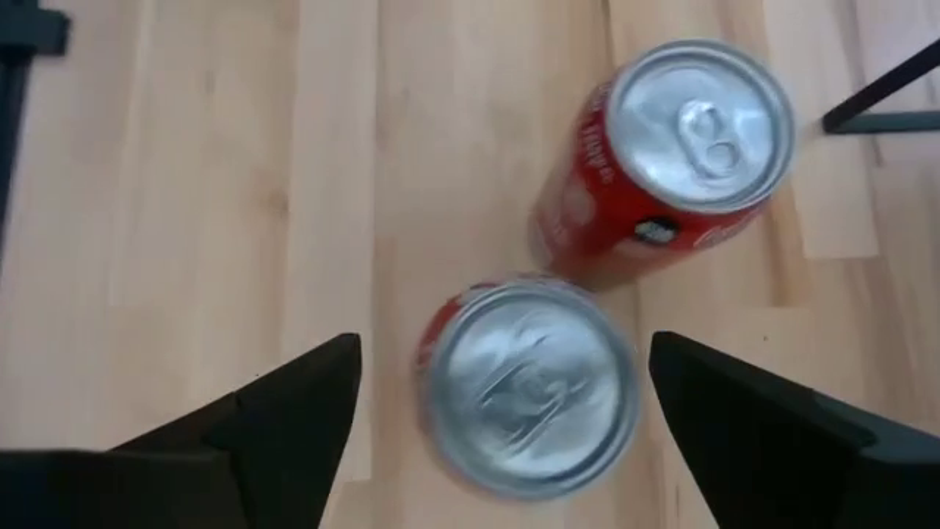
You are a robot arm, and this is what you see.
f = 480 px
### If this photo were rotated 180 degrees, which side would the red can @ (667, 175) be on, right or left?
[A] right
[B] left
B

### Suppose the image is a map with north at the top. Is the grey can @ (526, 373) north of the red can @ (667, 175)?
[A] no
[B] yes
A

